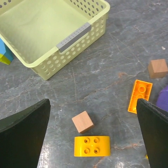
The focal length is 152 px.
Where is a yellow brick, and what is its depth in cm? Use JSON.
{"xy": [92, 146], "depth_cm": 25.1}
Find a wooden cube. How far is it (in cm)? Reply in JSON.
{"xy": [82, 121], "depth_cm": 27.5}
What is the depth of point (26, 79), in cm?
34.9
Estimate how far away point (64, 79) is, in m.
0.343
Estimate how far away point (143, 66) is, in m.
0.345
